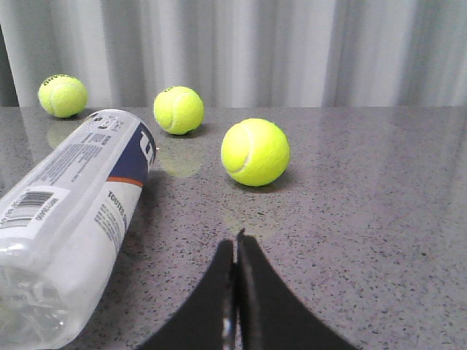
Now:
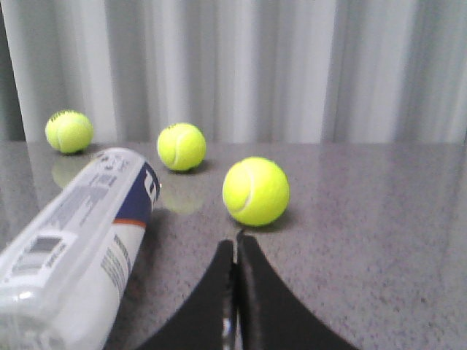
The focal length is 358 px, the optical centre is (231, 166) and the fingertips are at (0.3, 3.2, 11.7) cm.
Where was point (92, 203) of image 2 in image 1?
[85, 160]
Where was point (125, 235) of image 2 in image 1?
[120, 193]
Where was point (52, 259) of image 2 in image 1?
[42, 212]
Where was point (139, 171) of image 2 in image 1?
[134, 131]
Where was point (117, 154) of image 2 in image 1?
[111, 114]
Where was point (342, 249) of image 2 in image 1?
[342, 207]
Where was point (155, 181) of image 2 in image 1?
[152, 143]
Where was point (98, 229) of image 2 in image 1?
[91, 185]
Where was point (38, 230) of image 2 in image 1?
[28, 186]
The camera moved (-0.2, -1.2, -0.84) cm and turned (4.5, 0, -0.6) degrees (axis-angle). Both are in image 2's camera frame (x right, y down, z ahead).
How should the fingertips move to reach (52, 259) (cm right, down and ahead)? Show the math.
Same point in image 1: (42, 212)
Lens distortion: small
With the camera's turn undone = (42, 212) rotated by (-4.5, 0, 0.6) degrees = (39, 239)
Parallax in y = 239 − 259 = -20 px
Pixels from centre = 239 − 166 = 73 px
Depth = (focal length × move down − pixels from centre × move ahead) ÷ parallax = (358 × (-1.2) − 73 × (-0.84)) ÷ (-20) = (-429.6 − (-61.32)) ÷ (-20) = -368.28 ÷ (-20) = 18.4 cm
Right of the camera = (x − centre x) × depth ÷ focal length = (52 − 231) × 18.4 ÷ 358 = -9.2 cm
Down from the camera = (y − centre y) × depth ÷ focal length = (259 − 166) × 18.4 ÷ 358 = 4.8 cm
From the fingertips = (right, down, depth) − fingertips = (-9.2, 4.8, 18.4) − (0.3, 3.2, 11.7) = (-9.5, 1.6, 6.7) cm
If I closed now, would that point be between the fingertips? no
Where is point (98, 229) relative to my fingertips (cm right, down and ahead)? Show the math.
Same point in image 1: (91, 185)
Lens distortion: small
With the camera's turn undone = (91, 185) rotated by (-4.5, 0, 0.6) degrees = (90, 212)
Parallax in y = 212 − 229 = -17 px
Pixels from centre = 212 − 166 = 46 px
Depth = (focal length × move down − pixels from centre × move ahead) ÷ parallax = (358 × (-1.2) − 46 × (-0.84)) ÷ (-17) = (-429.6 − (-38.64)) ÷ (-17) = -390.96 ÷ (-17) = 23.0 cm
Right of the camera = (x − centre x) × depth ÷ focal length = (98 − 231) × 23.0 ÷ 358 = -8.5 cm
Down from the camera = (y − centre y) × depth ÷ focal length = (229 − 166) × 23.0 ÷ 358 = 4.0 cm
From the fingertips = (right, down, depth) − fingertips = (-8.5, 4.0, 23.0) − (0.3, 3.2, 11.7) = (-8.8, 0.8, 11.3) cm
If I closed now, would that point be between the fingertips? no
